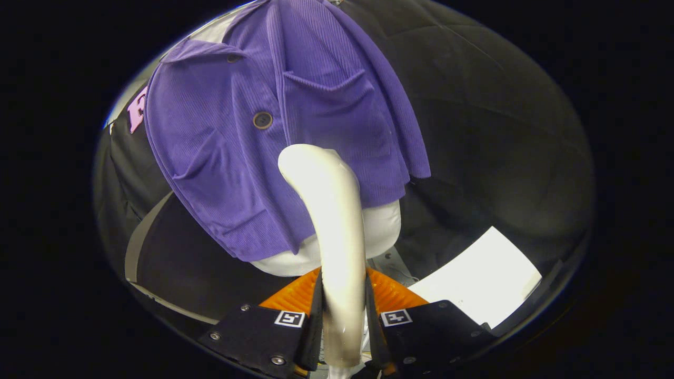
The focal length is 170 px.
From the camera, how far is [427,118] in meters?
0.56

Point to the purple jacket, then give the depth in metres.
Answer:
(274, 137), 0.179 metres

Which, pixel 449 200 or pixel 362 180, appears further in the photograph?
pixel 449 200

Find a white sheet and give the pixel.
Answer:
(479, 279)

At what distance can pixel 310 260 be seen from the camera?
0.987ft

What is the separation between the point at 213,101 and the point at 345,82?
0.17m

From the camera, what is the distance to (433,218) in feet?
2.84

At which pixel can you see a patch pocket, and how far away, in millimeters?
[337,116], 180 millimeters

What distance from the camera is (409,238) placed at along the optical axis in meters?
1.08

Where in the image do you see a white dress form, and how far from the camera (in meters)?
[382,226], 0.278 meters

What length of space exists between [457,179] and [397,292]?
2.271 ft

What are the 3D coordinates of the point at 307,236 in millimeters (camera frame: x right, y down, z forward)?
(-53, 72, 259)

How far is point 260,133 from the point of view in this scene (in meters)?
0.17

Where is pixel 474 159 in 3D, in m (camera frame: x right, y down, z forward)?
(0.484, -0.155, 0.477)

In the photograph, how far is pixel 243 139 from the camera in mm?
167

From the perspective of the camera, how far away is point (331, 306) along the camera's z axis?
99 millimetres

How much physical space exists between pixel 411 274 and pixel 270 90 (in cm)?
130.0

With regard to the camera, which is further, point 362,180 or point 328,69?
point 362,180

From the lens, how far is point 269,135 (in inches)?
6.95

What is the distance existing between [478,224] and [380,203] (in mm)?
682

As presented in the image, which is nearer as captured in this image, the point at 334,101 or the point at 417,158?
the point at 334,101
